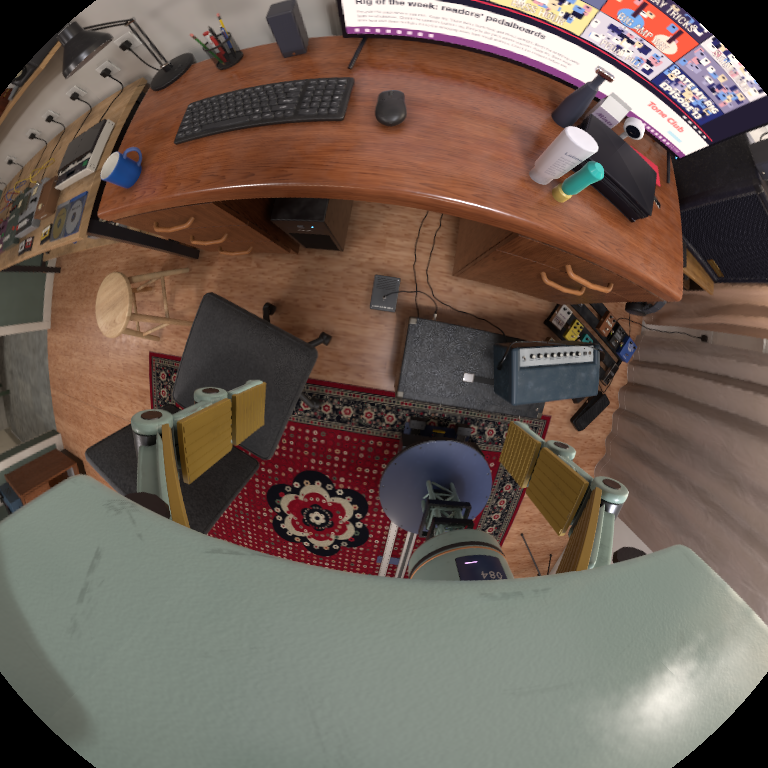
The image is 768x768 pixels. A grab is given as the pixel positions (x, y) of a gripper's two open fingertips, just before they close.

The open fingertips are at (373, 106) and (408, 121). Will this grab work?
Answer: Yes

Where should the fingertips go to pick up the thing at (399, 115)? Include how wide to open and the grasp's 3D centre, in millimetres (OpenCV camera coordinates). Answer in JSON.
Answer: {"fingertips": [[371, 111], [410, 111]], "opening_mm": 78, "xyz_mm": [13, -544, 394]}

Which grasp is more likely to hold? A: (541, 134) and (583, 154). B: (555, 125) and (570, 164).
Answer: B

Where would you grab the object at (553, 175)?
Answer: [[553, 129], [591, 165]]

